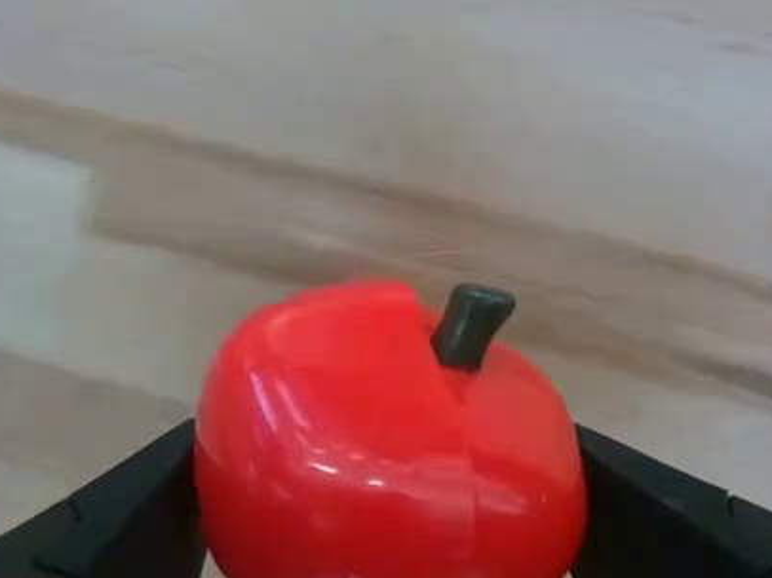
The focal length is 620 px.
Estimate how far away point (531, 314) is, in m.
0.125
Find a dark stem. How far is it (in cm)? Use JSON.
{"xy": [468, 326], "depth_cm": 8.3}
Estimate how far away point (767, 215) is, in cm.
11.7
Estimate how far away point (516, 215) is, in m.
0.121
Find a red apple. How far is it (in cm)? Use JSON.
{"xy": [385, 474], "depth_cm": 7.4}
